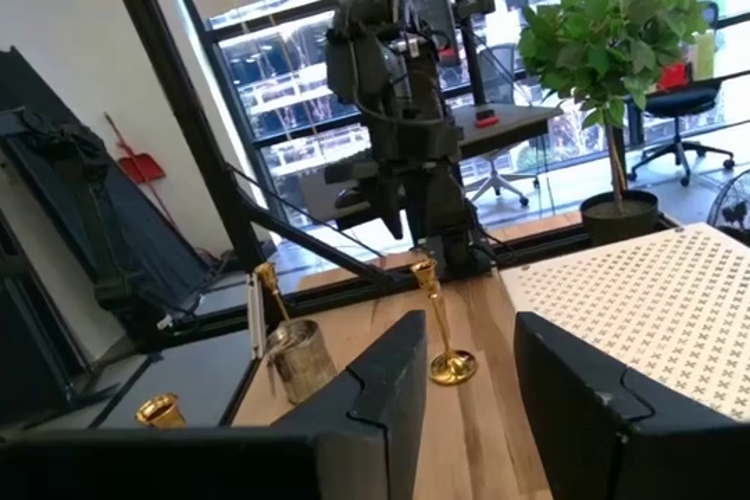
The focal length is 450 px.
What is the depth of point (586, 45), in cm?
54.0
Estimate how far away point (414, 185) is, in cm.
56.9
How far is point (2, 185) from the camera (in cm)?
245.9
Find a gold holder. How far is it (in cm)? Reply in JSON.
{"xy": [159, 415], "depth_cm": 35.0}
